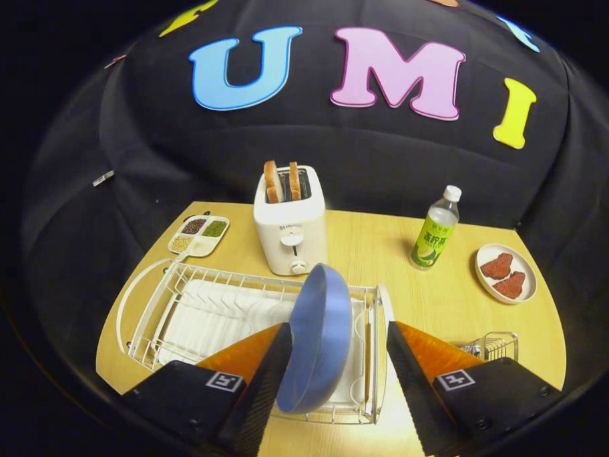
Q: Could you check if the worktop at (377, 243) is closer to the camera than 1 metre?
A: Yep
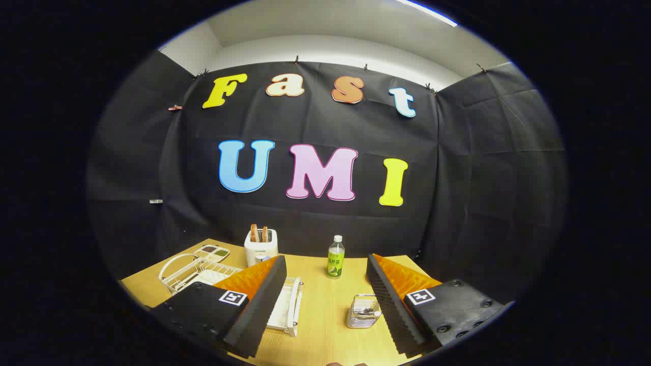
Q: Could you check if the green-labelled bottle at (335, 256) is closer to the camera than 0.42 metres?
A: Nope
